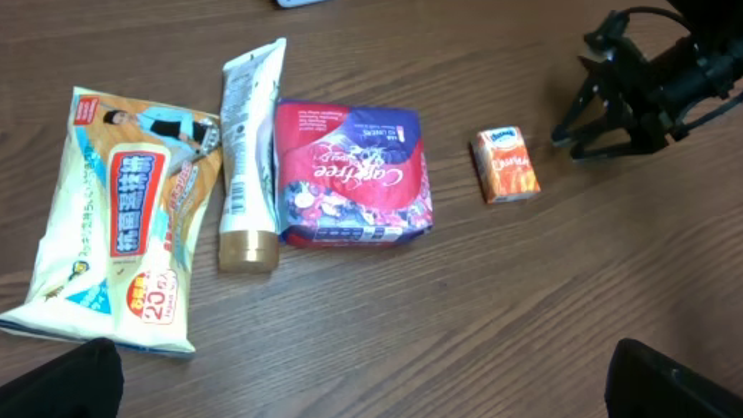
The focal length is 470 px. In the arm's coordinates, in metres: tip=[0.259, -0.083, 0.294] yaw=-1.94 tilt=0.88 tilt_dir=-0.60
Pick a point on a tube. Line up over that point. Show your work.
Tube: pixel (248, 244)
Spot straight below the gripper: (250, 384)
Offset right in the picture ≈ -0.014 m
Offset up in the picture ≈ 0.100 m
Picture right, in the arm's axes = (cos(yaw), sin(yaw)) = (cos(-1.94), sin(-1.94)) = (-0.361, -0.933)
Picture up, in the arm's axes = (-sin(yaw), cos(yaw)) = (0.933, -0.361)
Move = offset right × picture right + offset up × picture up = -0.014 × (-0.361, -0.933) + 0.100 × (0.933, -0.361) = (0.098, -0.023) m
Target = tip + move = (0.259, -0.083) + (0.098, -0.023) = (0.357, -0.106) m
Length of the move = √(0.098² + (-0.023)²) = 0.101 m
Already lined up (within 0.02 m)? 0.101 ≥ 0.02, so no
